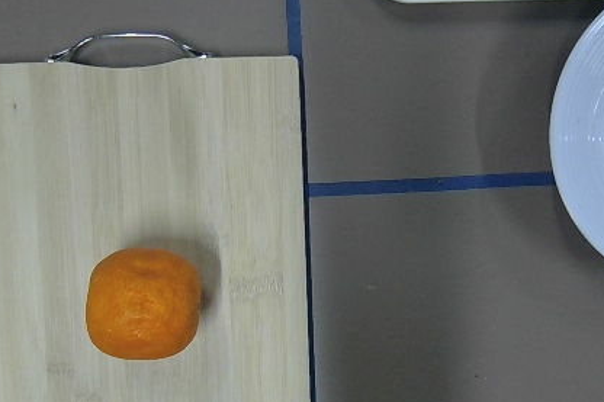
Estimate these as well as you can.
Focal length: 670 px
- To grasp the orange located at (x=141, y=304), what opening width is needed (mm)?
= 74
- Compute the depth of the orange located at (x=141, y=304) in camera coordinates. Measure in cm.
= 42.7
